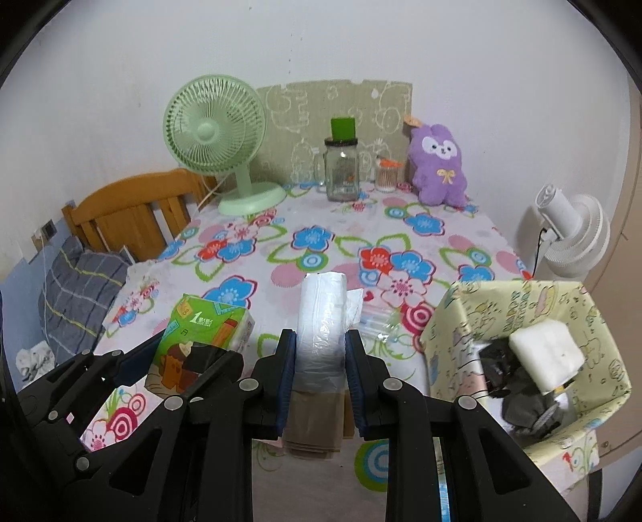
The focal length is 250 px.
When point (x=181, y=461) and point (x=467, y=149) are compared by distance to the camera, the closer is point (x=181, y=461).
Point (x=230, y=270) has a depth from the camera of 381 mm.
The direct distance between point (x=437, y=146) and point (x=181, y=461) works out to 630 mm.
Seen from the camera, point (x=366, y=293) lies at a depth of 319 mm.
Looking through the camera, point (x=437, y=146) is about 468 mm away.
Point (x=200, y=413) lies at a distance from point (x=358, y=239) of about 379 mm.
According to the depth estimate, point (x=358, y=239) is 414 mm from the camera.
